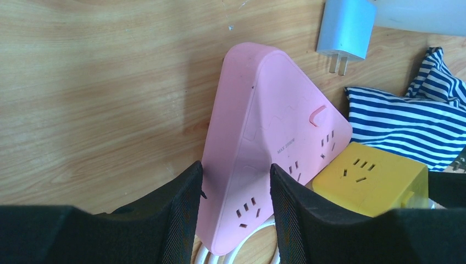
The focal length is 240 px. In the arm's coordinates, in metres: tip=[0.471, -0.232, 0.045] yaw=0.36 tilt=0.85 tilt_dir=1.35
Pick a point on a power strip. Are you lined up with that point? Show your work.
Power strip: pixel (278, 125)
Spot straight below the gripper: (236, 163)
Gap right in the image ≈ 0.020 m
Gap up in the image ≈ 0.025 m
Image right, in the arm's axes = (cos(yaw), sin(yaw)) = (cos(0.36), sin(0.36)) = (0.936, 0.352)
Image up, in the arm's axes = (-sin(yaw), cos(yaw)) = (-0.352, 0.936)
Move = gap right × image right + gap up × image up = 0.020 × (0.936, 0.352) + 0.025 × (-0.352, 0.936) = (0.010, 0.030) m
New position = tip + move = (0.471, -0.232) + (0.010, 0.030) = (0.481, -0.202) m
Distance to move = √(0.010² + 0.030²) = 0.032 m
Lined up (within 0.02 m)? 0.032 ≥ 0.02, so no
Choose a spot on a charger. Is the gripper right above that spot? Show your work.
Charger: pixel (348, 19)
Spot straight below the gripper: (236, 163)
Gap right in the image ≈ 0.100 m
Gap up in the image ≈ 0.100 m
Image right, in the arm's axes = (cos(yaw), sin(yaw)) = (cos(0.36), sin(0.36)) = (0.936, 0.352)
Image up, in the arm's axes = (-sin(yaw), cos(yaw)) = (-0.352, 0.936)
Move = gap right × image right + gap up × image up = 0.100 × (0.936, 0.352) + 0.100 × (-0.352, 0.936) = (0.058, 0.129) m
New position = tip + move = (0.471, -0.232) + (0.058, 0.129) = (0.529, -0.103) m
Distance to move = √(0.058² + 0.129²) = 0.141 m
Lined up (within 0.02 m)? 0.141 ≥ 0.02, so no
